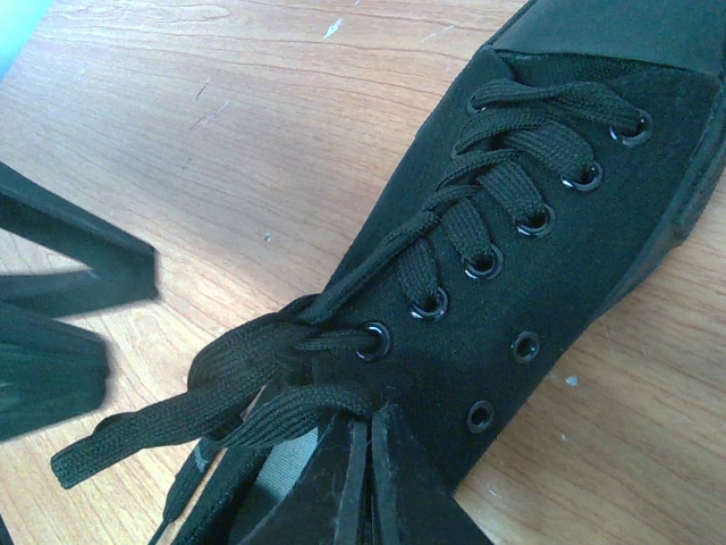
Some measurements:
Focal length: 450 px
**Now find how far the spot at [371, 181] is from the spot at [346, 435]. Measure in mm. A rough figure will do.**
~138 millimeters

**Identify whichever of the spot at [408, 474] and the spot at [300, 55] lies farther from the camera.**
I'd go with the spot at [300, 55].

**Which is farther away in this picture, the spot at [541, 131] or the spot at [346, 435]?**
The spot at [541, 131] sits farther back.

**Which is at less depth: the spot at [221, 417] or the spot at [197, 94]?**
It looks like the spot at [221, 417] is nearer.

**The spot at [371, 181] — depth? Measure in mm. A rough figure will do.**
Maybe 196 millimeters.

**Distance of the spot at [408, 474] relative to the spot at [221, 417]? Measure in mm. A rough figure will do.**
Around 59 millimeters.

